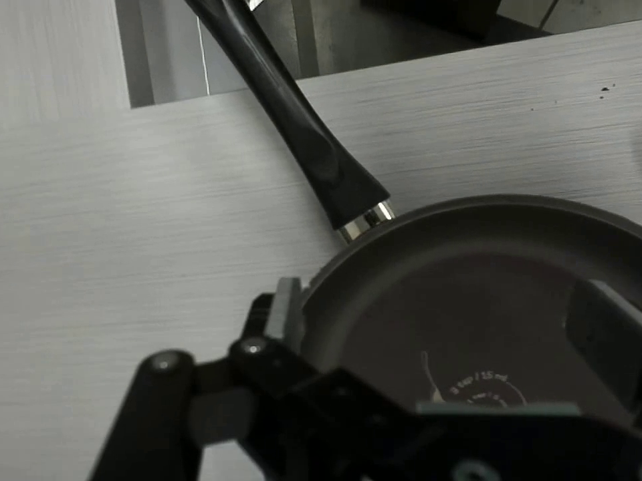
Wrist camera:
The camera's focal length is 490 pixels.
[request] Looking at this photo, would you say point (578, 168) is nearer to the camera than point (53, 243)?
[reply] yes
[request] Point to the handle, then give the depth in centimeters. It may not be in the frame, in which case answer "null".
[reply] (306, 133), 29.4 cm
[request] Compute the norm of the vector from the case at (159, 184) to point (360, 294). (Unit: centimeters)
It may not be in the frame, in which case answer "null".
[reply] null
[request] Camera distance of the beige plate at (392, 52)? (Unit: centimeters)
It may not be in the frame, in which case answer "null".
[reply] null
